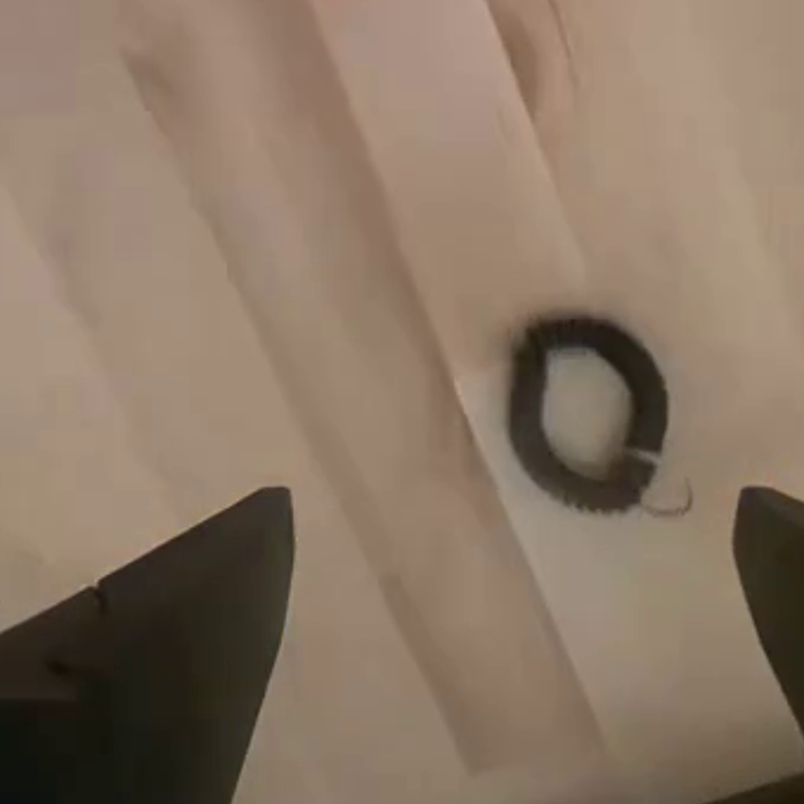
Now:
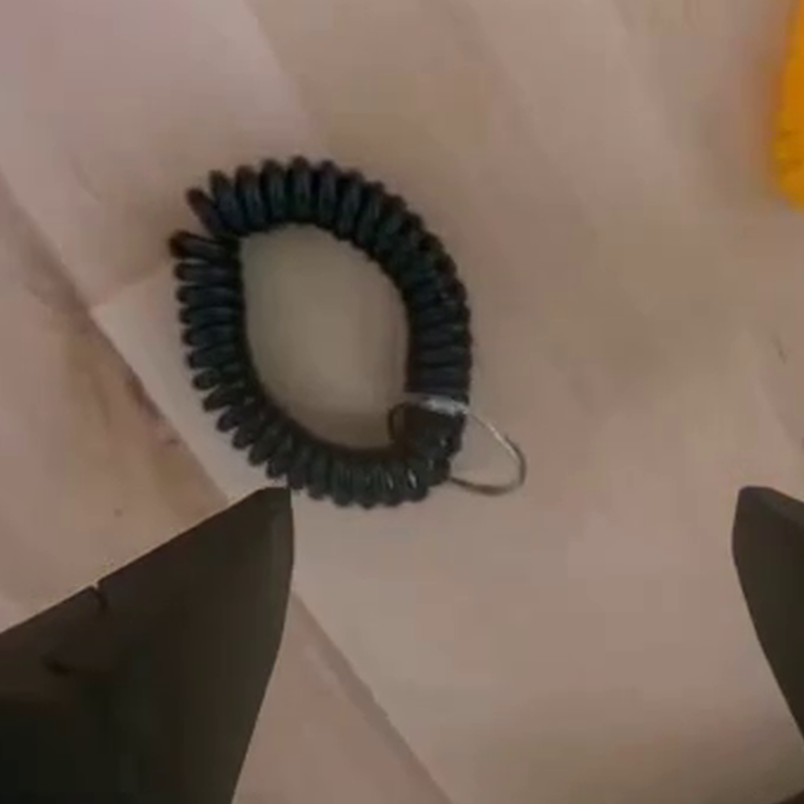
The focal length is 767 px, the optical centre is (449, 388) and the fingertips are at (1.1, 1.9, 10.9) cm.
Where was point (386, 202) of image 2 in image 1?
[629, 341]
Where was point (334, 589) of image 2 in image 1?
[554, 567]
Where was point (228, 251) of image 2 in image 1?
[540, 356]
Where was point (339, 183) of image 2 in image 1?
[609, 329]
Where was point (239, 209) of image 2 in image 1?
[550, 336]
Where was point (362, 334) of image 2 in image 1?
[603, 415]
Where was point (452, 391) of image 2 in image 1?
[652, 450]
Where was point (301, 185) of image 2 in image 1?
[584, 327]
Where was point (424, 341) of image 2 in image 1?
[641, 418]
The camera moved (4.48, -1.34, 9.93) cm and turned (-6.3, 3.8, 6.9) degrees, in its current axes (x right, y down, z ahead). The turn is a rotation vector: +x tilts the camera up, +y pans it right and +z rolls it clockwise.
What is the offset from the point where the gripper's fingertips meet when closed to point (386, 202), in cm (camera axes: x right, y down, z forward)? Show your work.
Match in image 1: (629, 341)
Lens distortion: small
Without the rotation = (629, 341) rotated by (6.3, -3.8, -6.9) degrees = (566, 238)
Shift in x = 566 - 386 = 180 px
Pixels from centre = 566 - 449 = 117 px
Depth = (focal length × move right - pixels from centre × move ahead) / shift = (767 × 4.48 - 117 × 9.93) / 180 = (3436.16 - 1161.81) / 180 = 2274.35 / 180 = 12.6 cm
Right of the camera = (x - centre x) × depth / focal length = (386 - 449) × 12.6 / 767 = -1.0 cm
Down from the camera = (y - centre y) × depth / focal length = (202 - 388) × 12.6 / 767 = -3.1 cm
Offset = (right, down, depth) - fingertips = (-1.0, -3.1, 12.6) - (1.1, 1.9, 10.9) = (-2.1, -5.0, 1.7) cm
Between the fingers? no
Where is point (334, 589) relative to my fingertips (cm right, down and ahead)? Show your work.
Match in image 1: (554, 567)
Lens distortion: small
Without the rotation = (554, 567) rotated by (6.3, -3.8, -6.9) degrees = (516, 469)
Shift in x = 516 - 334 = 182 px
Pixels from centre = 516 - 449 = 67 px
Depth = (focal length × move right - pixels from centre × move ahead) / shift = (767 × 4.48 - 67 × 9.93) / 182 = (3436.16 - 665.31) / 182 = 2770.85 / 182 = 15.2 cm
Right of the camera = (x - centre x) × depth / focal length = (334 - 449) × 15.2 / 767 = -2.3 cm
Down from the camera = (y - centre y) × depth / focal length = (589 - 388) × 15.2 / 767 = 4.0 cm
Offset = (right, down, depth) - fingertips = (-2.3, 4.0, 15.2) - (1.1, 1.9, 10.9) = (-3.4, 2.1, 4.3) cm
Between the fingers? no
